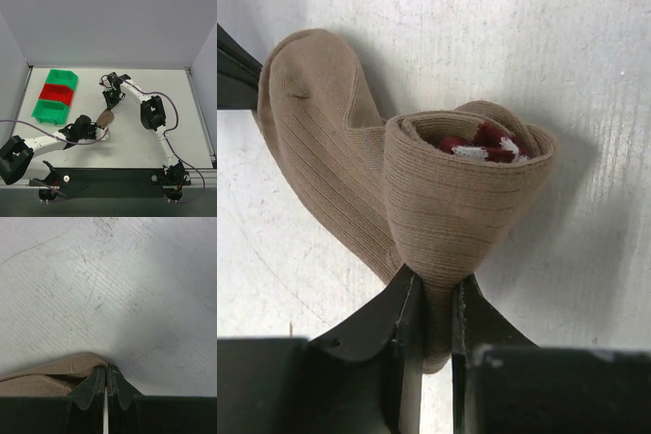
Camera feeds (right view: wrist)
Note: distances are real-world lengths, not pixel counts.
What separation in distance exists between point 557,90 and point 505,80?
0.89 inches

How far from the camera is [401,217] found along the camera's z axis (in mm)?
116

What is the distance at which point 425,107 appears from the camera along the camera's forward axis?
0.185m

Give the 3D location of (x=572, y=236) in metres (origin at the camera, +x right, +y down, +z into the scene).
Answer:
(0.056, 0.008, 0.155)

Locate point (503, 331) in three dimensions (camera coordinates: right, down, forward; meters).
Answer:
(0.015, 0.024, 0.081)

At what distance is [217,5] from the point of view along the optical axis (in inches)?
10.37

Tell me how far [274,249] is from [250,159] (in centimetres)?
6.2

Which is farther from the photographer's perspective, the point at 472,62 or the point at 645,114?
the point at 472,62

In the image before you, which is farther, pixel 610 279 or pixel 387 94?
pixel 387 94

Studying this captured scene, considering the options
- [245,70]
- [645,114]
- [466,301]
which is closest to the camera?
[466,301]

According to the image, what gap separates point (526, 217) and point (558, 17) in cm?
7.8

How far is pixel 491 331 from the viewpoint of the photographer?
0.080 m

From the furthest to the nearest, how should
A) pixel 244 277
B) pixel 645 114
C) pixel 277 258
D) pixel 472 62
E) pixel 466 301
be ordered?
pixel 244 277 > pixel 277 258 > pixel 472 62 > pixel 645 114 > pixel 466 301

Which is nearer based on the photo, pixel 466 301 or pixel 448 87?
pixel 466 301

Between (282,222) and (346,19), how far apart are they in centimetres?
13.0

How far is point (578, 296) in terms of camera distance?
0.156 metres

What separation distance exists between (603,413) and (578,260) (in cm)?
13.2

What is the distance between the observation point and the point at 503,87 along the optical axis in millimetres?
162

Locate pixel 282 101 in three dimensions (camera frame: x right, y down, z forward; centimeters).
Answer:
(-7.2, -5.5, 19.0)

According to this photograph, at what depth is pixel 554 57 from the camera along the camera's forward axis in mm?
149

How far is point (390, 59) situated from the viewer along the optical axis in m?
0.193

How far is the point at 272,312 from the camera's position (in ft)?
0.917

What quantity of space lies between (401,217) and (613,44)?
0.322 feet
